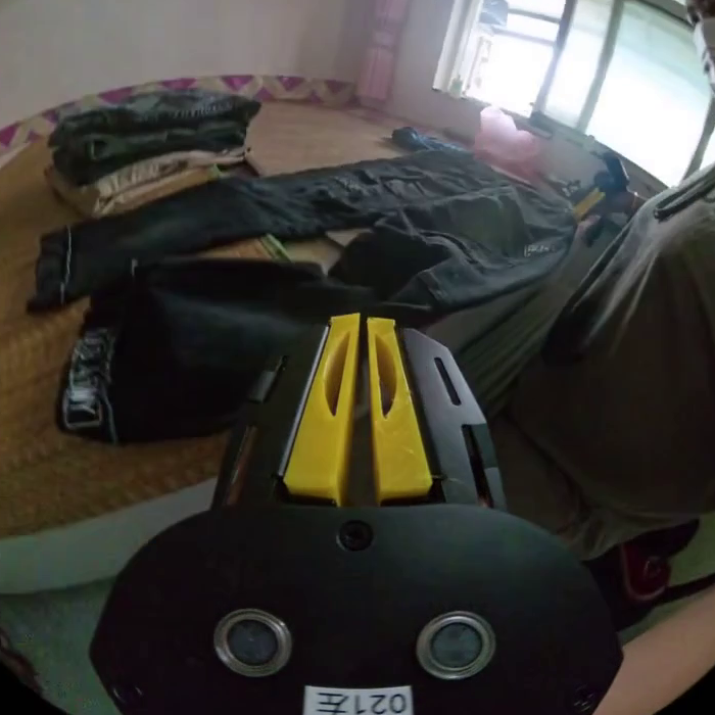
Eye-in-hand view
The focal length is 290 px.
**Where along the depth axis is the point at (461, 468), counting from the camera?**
Around 67 mm

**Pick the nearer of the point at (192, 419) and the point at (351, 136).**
The point at (192, 419)

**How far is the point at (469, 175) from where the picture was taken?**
Around 713 mm

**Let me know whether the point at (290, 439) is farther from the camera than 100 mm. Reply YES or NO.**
NO

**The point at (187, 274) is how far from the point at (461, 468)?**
Around 291 mm

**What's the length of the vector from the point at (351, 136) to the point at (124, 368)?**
Around 1139 mm

